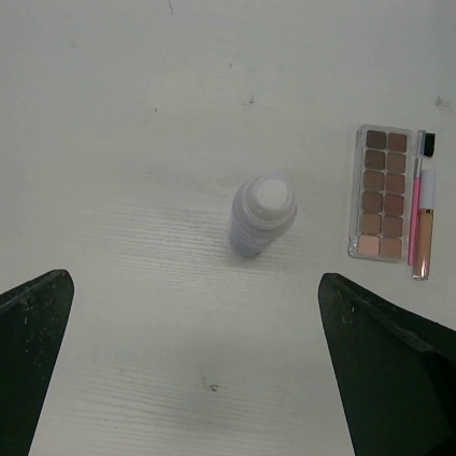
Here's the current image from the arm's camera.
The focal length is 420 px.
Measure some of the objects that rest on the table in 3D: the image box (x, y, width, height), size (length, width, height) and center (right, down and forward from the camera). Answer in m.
1. white bottle: [229, 175, 68, 82], [0.036, 0.033, 0.156], [0.018, 0.001, 0.319] m

